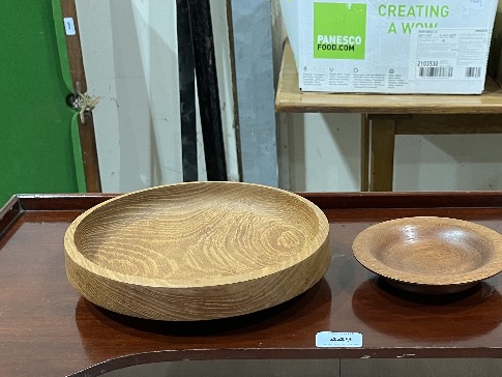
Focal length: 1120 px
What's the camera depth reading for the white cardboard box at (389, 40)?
approx. 210 cm

